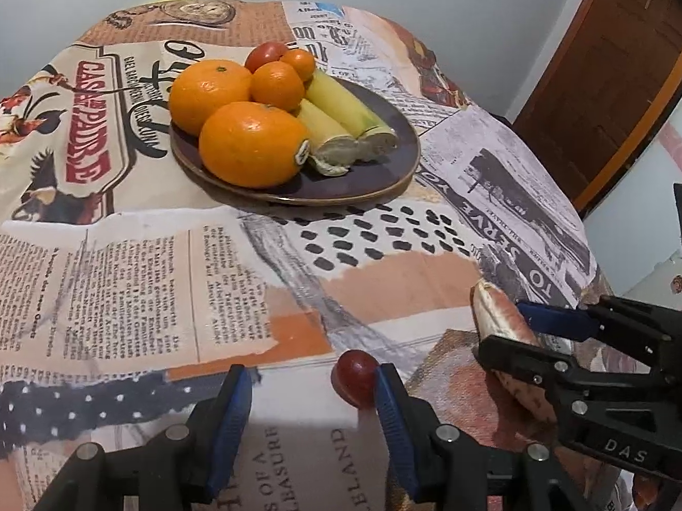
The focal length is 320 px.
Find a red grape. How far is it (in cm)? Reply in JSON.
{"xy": [355, 380], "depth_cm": 12.2}
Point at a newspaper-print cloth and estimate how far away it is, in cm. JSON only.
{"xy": [106, 267], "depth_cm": 14.3}
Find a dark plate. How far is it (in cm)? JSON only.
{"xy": [385, 175], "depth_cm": 20.5}
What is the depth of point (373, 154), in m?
0.213
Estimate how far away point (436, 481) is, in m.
0.062
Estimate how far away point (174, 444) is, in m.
0.069
